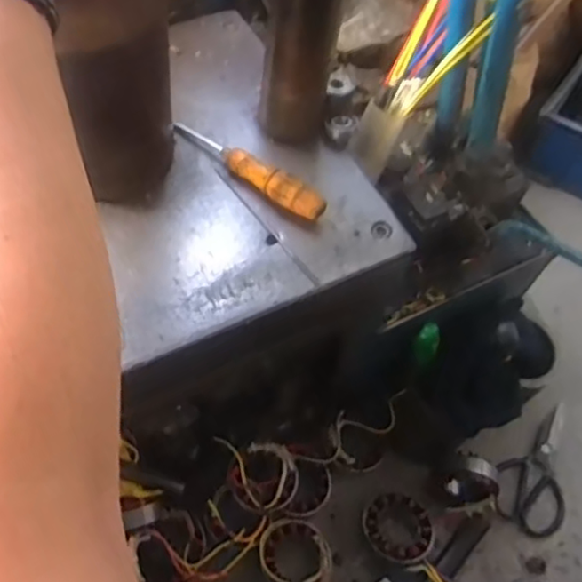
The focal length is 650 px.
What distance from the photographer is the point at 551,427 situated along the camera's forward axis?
3.292 ft

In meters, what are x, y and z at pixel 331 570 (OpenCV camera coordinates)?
(0.049, 0.356, 0.868)

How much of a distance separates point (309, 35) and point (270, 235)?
181 mm

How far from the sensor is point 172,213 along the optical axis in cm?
59.8

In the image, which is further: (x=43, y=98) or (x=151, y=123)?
(x=151, y=123)

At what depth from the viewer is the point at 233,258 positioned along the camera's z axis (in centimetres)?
57.9

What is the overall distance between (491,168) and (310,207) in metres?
0.299

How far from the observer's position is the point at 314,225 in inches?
24.03

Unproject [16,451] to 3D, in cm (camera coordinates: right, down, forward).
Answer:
(-8.2, 4.8, 18.9)

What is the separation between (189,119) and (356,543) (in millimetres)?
598

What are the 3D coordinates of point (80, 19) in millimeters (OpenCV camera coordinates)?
(-140, -181, 407)

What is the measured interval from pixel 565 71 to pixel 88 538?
1.346 m

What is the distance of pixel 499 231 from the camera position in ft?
2.382

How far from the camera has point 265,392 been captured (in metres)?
0.906

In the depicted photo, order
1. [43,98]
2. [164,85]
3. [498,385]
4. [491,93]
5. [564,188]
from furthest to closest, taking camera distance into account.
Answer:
1. [564,188]
2. [498,385]
3. [491,93]
4. [164,85]
5. [43,98]

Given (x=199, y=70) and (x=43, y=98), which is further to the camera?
(x=199, y=70)

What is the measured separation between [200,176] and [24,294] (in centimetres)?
43.1

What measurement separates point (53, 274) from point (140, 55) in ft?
1.163

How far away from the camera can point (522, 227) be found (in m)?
0.695

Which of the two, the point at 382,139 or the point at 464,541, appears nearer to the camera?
the point at 382,139

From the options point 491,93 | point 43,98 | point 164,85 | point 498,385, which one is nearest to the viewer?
point 43,98

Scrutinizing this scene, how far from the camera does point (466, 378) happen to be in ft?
2.698

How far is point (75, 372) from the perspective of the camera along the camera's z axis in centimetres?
21.5
